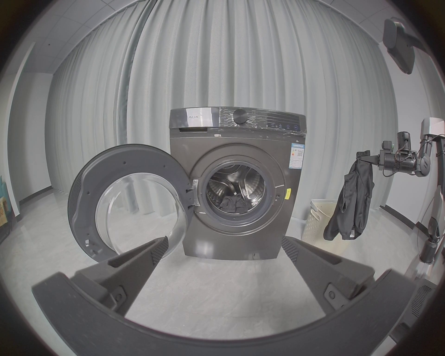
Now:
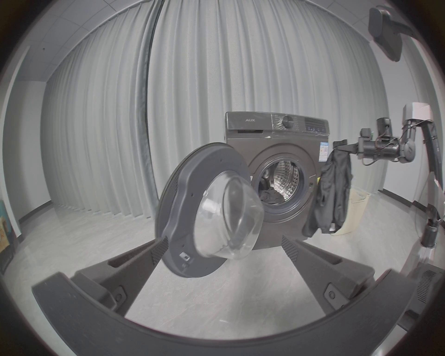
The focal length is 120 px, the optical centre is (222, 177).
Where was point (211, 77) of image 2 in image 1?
[188, 74]
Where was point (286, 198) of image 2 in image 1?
[251, 208]
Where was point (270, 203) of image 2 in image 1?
[229, 212]
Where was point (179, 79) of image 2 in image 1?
[157, 78]
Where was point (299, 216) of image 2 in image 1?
[261, 231]
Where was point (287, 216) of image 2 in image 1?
[245, 229]
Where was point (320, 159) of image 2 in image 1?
[292, 165]
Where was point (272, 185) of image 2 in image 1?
[242, 191]
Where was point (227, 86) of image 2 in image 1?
[203, 82]
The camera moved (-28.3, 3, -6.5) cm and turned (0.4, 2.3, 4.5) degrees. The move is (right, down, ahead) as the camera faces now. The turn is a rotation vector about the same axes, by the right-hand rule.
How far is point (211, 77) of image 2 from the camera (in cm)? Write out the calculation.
Same point in image 1: (188, 74)
Lens distortion: too large to triangulate
Estimated depth ≈ 84.5 cm
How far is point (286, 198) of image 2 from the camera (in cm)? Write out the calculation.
Same point in image 1: (251, 208)
Lens distortion: too large to triangulate
Estimated depth ≈ 73.2 cm
